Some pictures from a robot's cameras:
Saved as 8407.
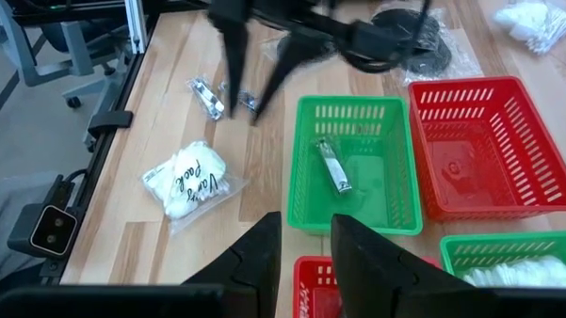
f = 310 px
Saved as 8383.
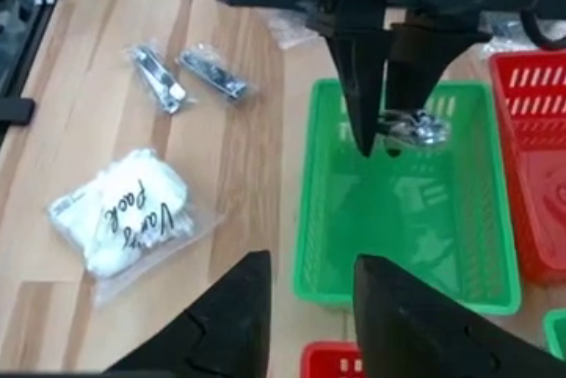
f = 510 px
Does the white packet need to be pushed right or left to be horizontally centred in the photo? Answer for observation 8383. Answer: right
